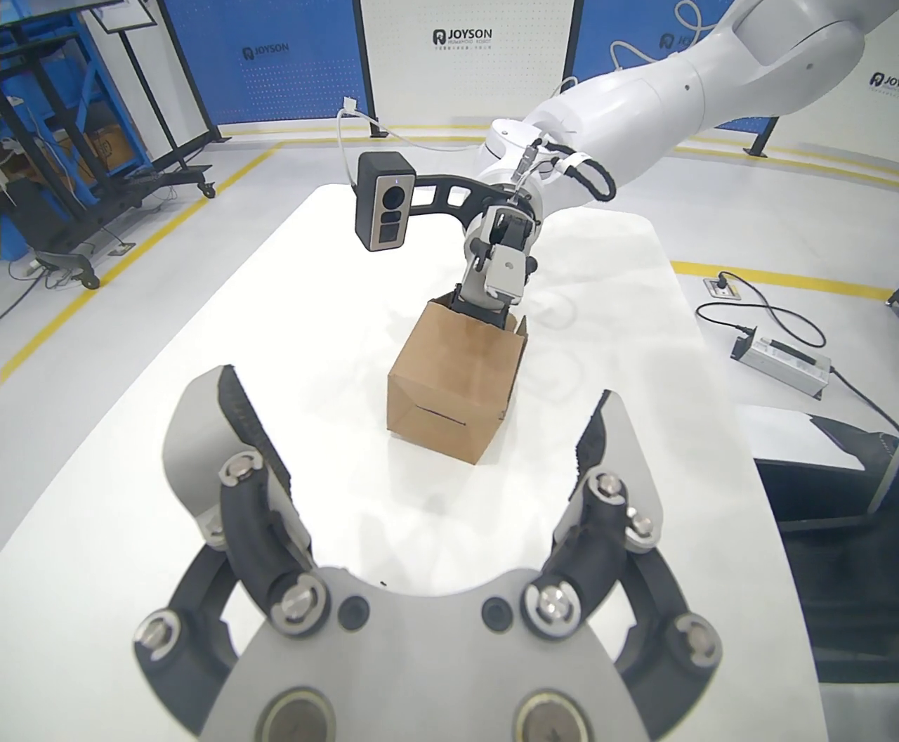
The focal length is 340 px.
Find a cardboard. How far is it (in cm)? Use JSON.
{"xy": [451, 379], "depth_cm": 22.8}
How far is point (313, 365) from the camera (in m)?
0.348
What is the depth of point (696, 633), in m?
0.060
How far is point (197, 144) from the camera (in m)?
2.816
